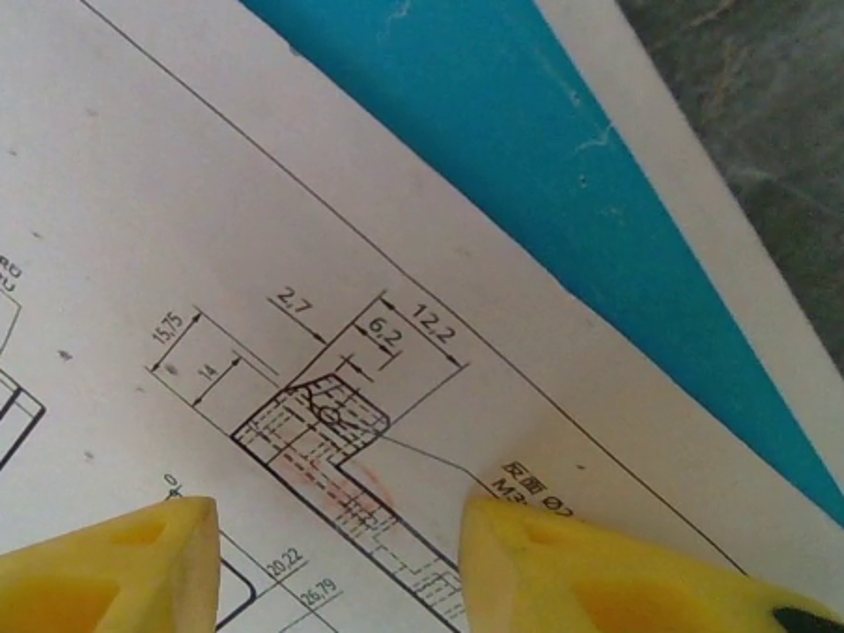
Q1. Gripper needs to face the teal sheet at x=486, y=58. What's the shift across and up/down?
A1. right 13 mm, up 59 mm

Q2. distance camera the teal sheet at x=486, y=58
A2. 67 mm

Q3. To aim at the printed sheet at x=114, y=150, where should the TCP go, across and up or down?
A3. left 27 mm, up 47 mm

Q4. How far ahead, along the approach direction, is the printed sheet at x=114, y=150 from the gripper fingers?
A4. 12 mm

